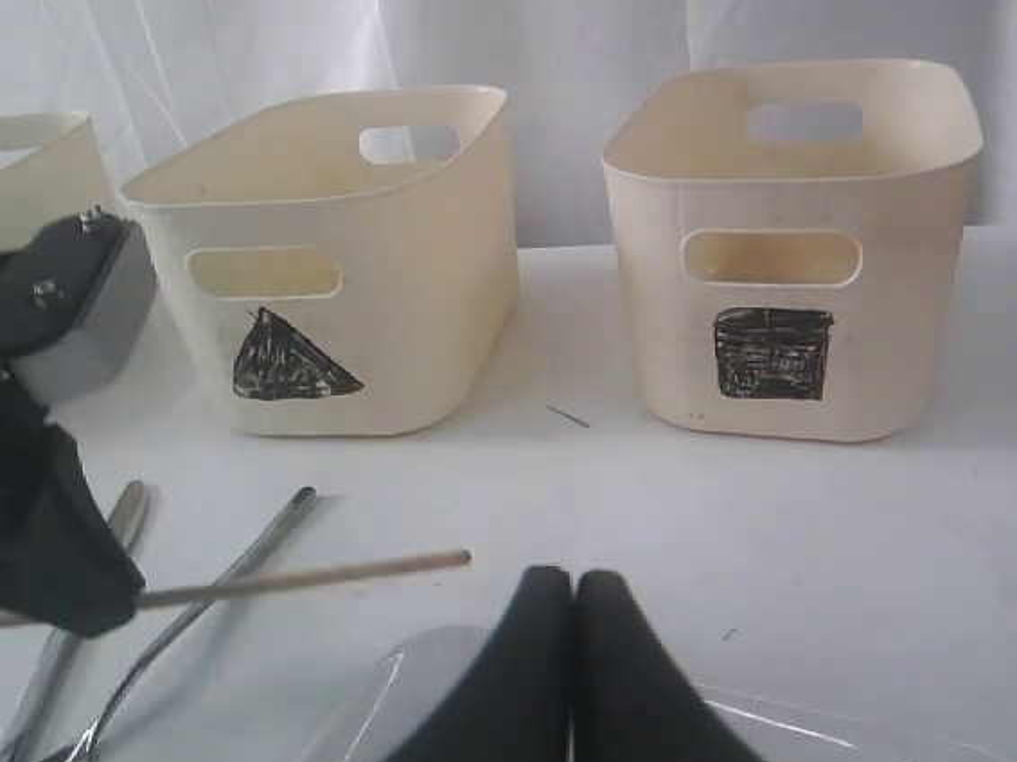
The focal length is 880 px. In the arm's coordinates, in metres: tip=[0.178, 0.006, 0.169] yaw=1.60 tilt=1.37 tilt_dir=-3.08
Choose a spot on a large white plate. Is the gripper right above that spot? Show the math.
Large white plate: pixel (863, 761)
Going straight down, the gripper lands: below the image
Offset right in the image ≈ 0.072 m
Offset up in the image ≈ 0.093 m
Image right, in the arm's axes = (cos(yaw), sin(yaw)) = (cos(1.60), sin(1.60)) = (-0.029, 1.000)
Image up, in the arm's axes = (-sin(yaw), cos(yaw)) = (-1.000, -0.029)
Move = offset right × image right + offset up × image up = 0.072 × (-0.029, 1.000) + 0.093 × (-1.000, -0.029) = (-0.095, 0.069) m
Goal = tip + move = (0.178, 0.006) + (-0.095, 0.069) = (0.083, 0.075) m
Distance to move = √((-0.095)² + 0.069²) = 0.117 m
Lined up (within 0.02 m)? 0.117 ≥ 0.02, so no
